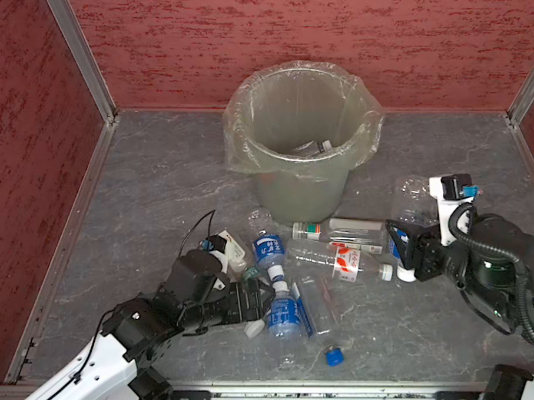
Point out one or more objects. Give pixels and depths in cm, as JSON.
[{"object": "blue cap clear bottle", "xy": [317, 297], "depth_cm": 86.7}, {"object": "clear plastic bin liner", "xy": [285, 121], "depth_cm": 102.3}, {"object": "grey mesh waste bin", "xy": [301, 129], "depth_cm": 100.8}]
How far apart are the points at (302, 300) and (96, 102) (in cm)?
81.4
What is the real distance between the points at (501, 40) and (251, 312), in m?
0.90
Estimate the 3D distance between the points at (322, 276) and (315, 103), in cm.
38.0
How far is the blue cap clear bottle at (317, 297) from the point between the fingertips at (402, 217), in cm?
30.6
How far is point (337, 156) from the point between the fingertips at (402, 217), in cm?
17.4
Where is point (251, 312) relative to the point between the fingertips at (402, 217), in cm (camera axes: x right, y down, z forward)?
-24.0, 16.1, 3.4
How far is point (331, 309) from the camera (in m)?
0.86
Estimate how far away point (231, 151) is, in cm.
84.4
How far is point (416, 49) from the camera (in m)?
1.09
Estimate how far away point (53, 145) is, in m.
1.00
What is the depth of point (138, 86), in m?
1.22
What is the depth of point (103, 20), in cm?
104.4
